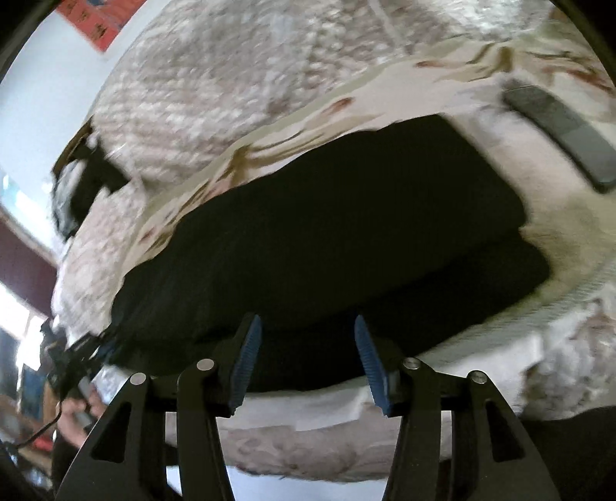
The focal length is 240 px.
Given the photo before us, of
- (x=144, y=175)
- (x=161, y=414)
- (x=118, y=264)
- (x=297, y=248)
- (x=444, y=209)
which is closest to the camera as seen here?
(x=161, y=414)

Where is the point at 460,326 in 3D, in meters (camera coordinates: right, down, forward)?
(0.081, 0.036, 0.103)

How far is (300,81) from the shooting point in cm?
39.7

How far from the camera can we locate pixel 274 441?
135 mm

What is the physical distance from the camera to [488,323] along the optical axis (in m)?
0.098

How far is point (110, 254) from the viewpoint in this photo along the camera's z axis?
464mm

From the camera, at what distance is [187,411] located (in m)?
0.051

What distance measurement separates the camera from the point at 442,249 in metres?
0.124

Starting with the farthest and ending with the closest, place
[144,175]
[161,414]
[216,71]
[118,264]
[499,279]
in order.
1. [144,175]
2. [118,264]
3. [216,71]
4. [499,279]
5. [161,414]

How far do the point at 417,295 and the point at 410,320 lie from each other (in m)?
0.014

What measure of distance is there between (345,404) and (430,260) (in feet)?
0.327

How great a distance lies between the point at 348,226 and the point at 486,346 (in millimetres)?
122

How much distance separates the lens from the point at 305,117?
376 millimetres

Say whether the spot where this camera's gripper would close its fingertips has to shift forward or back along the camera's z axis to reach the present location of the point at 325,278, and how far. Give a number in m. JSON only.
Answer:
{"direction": "forward", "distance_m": 0.028}

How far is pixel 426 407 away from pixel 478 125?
23.0 cm

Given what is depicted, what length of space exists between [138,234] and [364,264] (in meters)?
0.595

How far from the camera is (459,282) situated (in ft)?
0.363

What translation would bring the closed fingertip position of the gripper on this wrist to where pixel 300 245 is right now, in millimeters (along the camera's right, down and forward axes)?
(-5, -47, 52)

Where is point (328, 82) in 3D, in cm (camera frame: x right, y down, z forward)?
(4.8, -37.7, 40.4)

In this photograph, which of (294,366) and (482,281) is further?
(294,366)

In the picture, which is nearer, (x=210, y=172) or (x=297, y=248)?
(x=297, y=248)

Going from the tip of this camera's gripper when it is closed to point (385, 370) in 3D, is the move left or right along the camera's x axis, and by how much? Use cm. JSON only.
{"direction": "right", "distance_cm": 2.6}

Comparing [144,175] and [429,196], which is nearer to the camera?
[429,196]

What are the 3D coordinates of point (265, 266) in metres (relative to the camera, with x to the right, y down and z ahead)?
(-0.033, 0.007, 0.190)

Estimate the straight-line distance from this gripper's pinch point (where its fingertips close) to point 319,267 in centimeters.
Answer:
4.7

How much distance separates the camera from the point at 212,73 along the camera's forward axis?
0.394 meters

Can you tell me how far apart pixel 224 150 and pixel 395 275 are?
0.542 m
